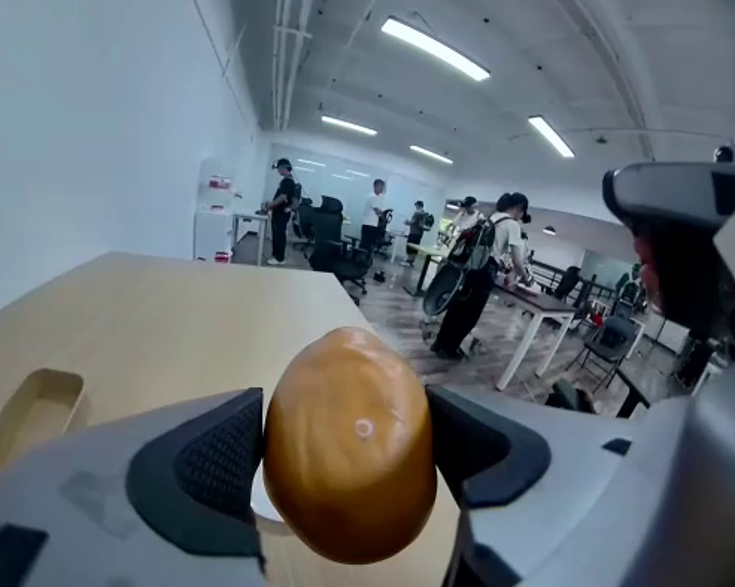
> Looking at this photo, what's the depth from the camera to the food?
0.07 metres, roughly.
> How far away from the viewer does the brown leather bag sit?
I don't see a brown leather bag.
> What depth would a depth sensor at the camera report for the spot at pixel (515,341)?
Depth: 2.47 metres.
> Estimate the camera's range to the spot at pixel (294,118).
That's 3.87 metres.
